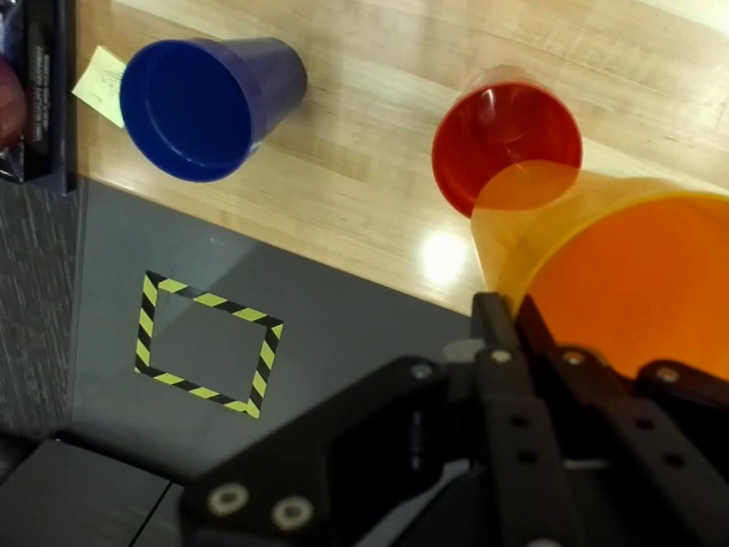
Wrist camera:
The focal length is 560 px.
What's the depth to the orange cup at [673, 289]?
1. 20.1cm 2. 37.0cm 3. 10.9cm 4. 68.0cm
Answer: 1. 20.1cm
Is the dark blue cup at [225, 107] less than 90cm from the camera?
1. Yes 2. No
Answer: 1. Yes
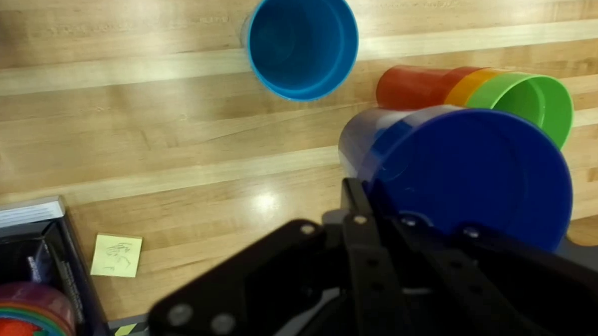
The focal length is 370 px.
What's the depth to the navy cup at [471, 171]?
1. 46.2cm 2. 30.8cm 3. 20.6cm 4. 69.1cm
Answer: 3. 20.6cm
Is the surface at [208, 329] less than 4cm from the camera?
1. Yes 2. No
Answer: 2. No
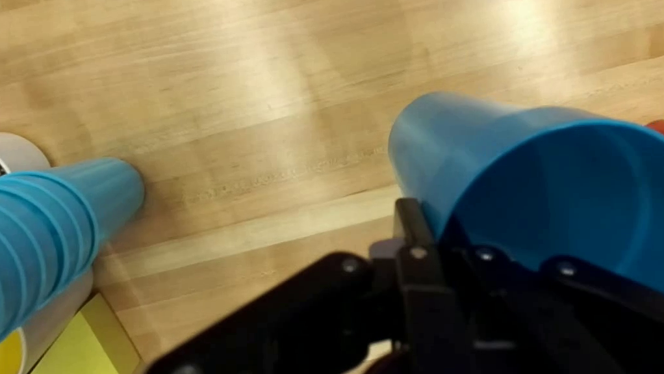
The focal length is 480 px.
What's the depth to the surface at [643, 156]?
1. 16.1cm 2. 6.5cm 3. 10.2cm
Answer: 1. 16.1cm
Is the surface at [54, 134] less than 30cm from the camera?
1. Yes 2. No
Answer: 2. No
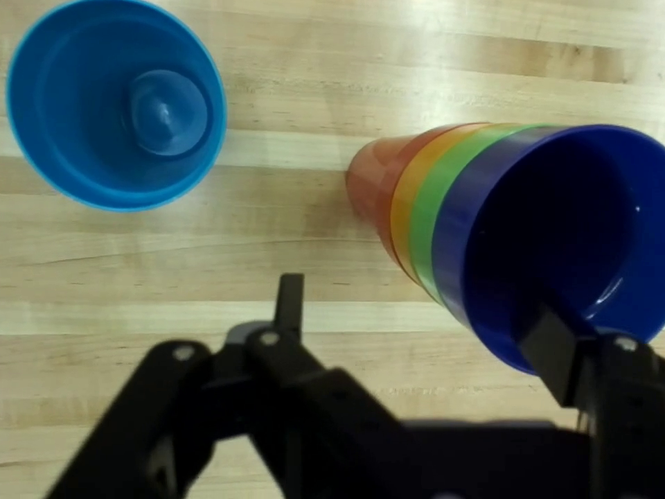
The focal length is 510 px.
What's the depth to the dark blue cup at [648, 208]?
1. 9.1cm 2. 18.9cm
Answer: 2. 18.9cm
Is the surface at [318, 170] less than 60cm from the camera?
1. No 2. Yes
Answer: 2. Yes
